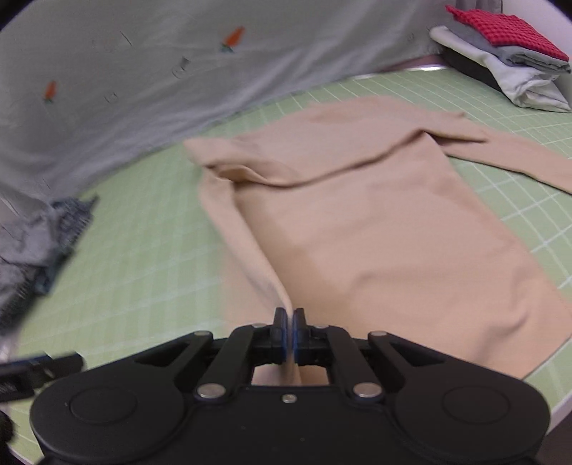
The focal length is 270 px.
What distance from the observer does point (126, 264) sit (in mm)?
322

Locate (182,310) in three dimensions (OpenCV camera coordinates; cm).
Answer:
(-11.1, 6.1, 25.1)

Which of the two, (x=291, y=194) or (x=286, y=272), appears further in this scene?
(x=291, y=194)

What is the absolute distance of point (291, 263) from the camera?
0.249 m

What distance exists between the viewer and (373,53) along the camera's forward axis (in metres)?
0.499

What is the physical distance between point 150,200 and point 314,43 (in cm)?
49.2

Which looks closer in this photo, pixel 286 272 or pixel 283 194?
pixel 286 272

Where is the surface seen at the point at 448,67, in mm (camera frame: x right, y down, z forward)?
(427, -500, 512)

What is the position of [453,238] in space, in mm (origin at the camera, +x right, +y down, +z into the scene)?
(152, -11, 221)

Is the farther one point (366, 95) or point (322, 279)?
point (366, 95)

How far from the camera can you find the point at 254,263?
6.96 inches

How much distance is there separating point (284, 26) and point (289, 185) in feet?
1.417

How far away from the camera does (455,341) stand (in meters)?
0.166

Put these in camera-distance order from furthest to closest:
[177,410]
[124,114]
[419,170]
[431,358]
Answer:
[124,114], [419,170], [431,358], [177,410]

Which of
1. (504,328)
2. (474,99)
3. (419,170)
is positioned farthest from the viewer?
(474,99)

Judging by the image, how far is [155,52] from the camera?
0.408 metres

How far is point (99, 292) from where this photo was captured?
12.01 inches

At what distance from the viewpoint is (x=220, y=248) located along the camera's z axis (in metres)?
0.291

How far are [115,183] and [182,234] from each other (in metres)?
0.370

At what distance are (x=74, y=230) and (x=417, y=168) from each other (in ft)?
2.021

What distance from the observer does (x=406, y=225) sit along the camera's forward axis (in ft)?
0.793

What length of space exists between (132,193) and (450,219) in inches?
20.79

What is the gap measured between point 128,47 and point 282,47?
354 millimetres
